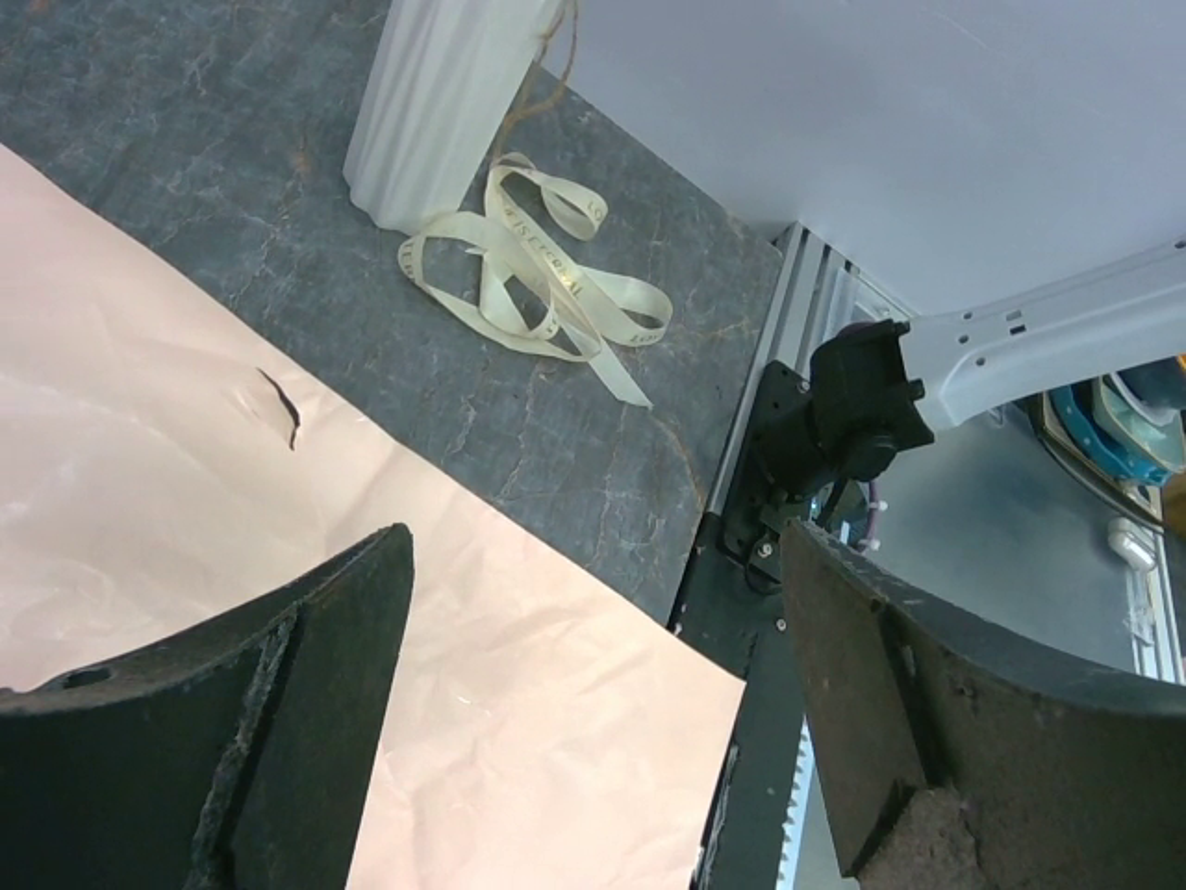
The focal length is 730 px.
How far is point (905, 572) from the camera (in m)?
0.612
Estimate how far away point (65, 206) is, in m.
0.350
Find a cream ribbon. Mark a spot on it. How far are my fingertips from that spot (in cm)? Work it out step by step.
Where the fingertips would meet: at (595, 539), depth ≈ 14.9 cm
Cream ribbon: at (590, 305), depth ≈ 55.7 cm
Forward = object depth − fingertip depth = 55.7 − 14.9 = 40.8 cm
Right of the fingertips ≈ -0.9 cm
Down from the fingertips ≈ -12.8 cm
Total distance = √(forward² + right² + down²) = √(40.8² + (-0.9)² + (-12.8)²) = 42.8 cm
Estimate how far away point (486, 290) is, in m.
0.511
